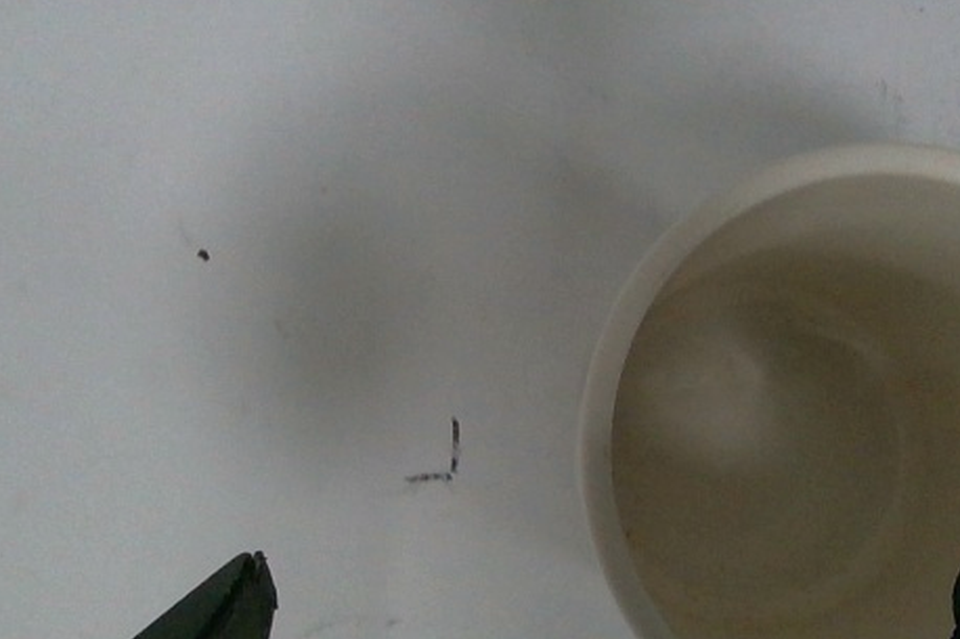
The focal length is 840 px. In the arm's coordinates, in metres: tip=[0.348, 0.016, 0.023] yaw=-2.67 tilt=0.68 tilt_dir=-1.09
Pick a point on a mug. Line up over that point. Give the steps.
Mug: pixel (887, 459)
Spot straight below the gripper: (580, 554)
Gap right in the image ≈ 0.080 m
Gap up in the image ≈ 0.020 m
Image right, in the arm's axes = (cos(yaw), sin(yaw)) = (cos(-2.67), sin(-2.67)) = (-0.891, -0.454)
Image up, in the arm's axes = (-sin(yaw), cos(yaw)) = (0.454, -0.891)
Move = gap right × image right + gap up × image up = 0.080 × (-0.891, -0.454) + 0.020 × (0.454, -0.891) = (-0.062, -0.054) m
Goal = tip + move = (0.348, 0.016) + (-0.062, -0.054) = (0.286, -0.038) m
Length of the move = √((-0.062)² + (-0.054)²) = 0.082 m
Lined up before the move (within 0.02 m)? 0.082 ≥ 0.02, so no
